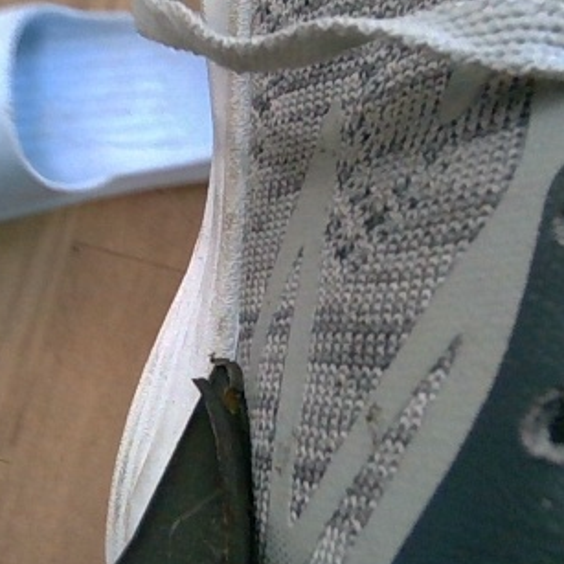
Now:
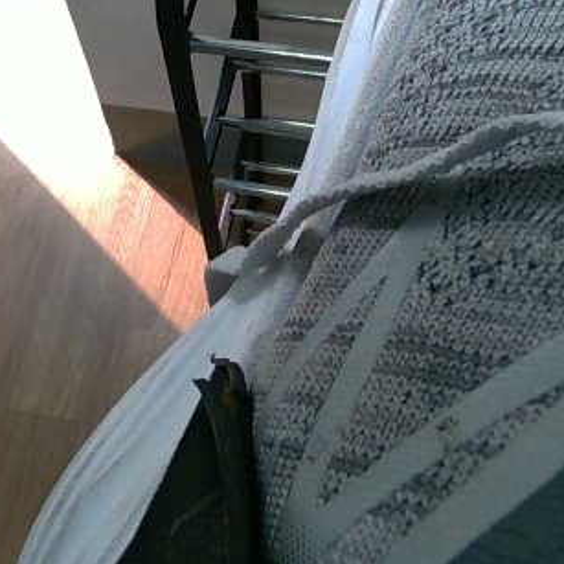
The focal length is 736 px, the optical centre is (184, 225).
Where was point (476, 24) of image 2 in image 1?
moved
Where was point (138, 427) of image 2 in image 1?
moved
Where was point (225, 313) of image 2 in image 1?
moved
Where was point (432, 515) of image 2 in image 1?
on the gripper
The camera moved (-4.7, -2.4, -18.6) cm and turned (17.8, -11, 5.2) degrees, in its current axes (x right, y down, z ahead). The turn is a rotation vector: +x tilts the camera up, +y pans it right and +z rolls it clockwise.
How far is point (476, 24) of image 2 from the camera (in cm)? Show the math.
Match in image 1: it moved, so can't triangulate
Depth by eye ≈ 10.2 cm
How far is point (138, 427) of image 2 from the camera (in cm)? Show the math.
Match in image 1: it moved, so can't triangulate
Depth by eye ≈ 12.2 cm
